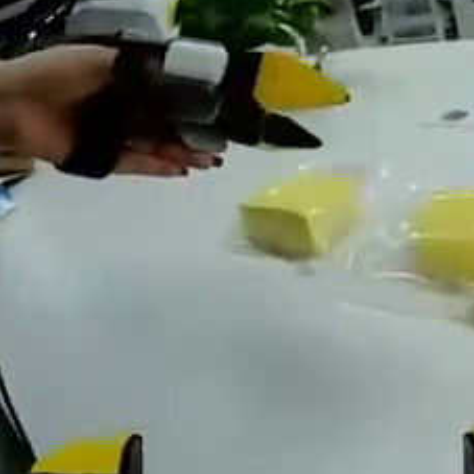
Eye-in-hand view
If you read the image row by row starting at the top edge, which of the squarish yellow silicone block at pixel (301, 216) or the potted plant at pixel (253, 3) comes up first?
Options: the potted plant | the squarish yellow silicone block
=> the potted plant
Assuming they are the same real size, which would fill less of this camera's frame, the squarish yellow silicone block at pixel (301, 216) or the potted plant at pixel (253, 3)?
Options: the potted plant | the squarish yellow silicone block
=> the potted plant
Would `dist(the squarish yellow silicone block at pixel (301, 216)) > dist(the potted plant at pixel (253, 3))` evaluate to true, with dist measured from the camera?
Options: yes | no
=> no
